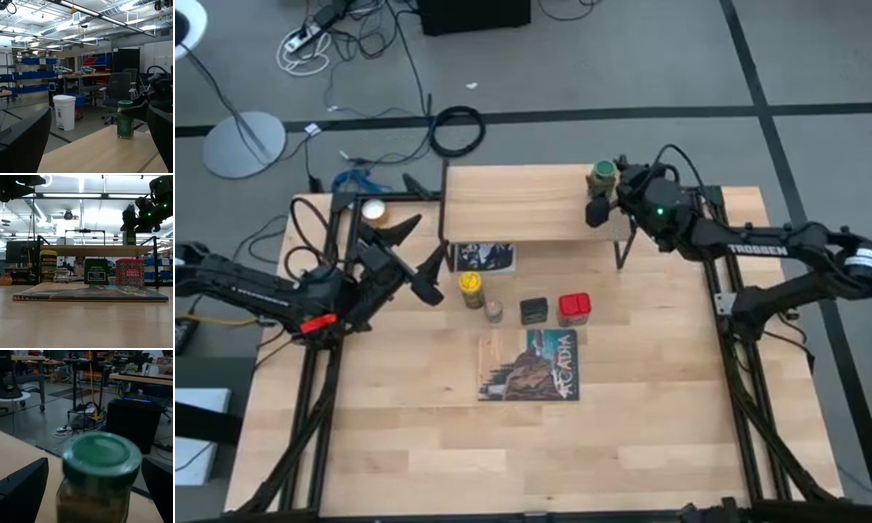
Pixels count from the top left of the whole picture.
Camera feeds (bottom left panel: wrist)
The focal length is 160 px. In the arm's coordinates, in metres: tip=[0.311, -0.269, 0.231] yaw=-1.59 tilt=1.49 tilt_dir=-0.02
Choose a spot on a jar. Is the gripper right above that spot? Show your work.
Jar: at (99, 476)
Spot straight below the gripper: (95, 463)
Gap right in the picture: about -0.002 m
Gap up in the picture: about -0.035 m
Picture right, in the arm's axes = (cos(yaw), sin(yaw)) = (cos(-1.59), sin(-1.59)) = (-0.019, -1.000)
Picture up, in the arm's axes = (-sin(yaw), cos(yaw)) = (1.000, -0.019)
Move = gap right * picture right + gap up * picture up = -0.002 * (-0.019, -1.000) + (-0.035) * (1.000, -0.019) = (-0.035, 0.003) m
Goal = tip + move = (0.311, -0.269) + (-0.035, 0.003) = (0.276, -0.266) m
Length of the move = sqrt((-0.035)^2 + 0.003^2) = 0.035 m
Lined up (within 0.02 m)? 0.035 >= 0.02, so no
